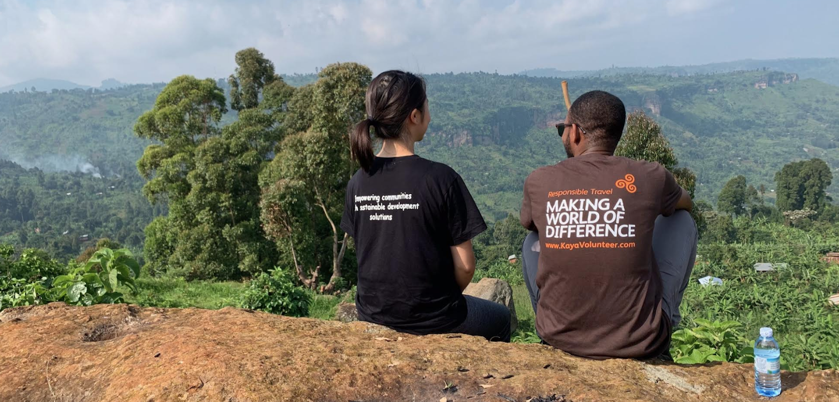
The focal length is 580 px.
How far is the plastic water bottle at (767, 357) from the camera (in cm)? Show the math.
Edges: (766, 327), (768, 397)
Physical span ≈ 28.8 cm
Span in pixels = sqrt((768 - 766)^2 + (397 - 327)^2) = 70 px
Depth = focal length * physical span / span in pixels = 580 * 28.8 / 70 = 238.6 cm
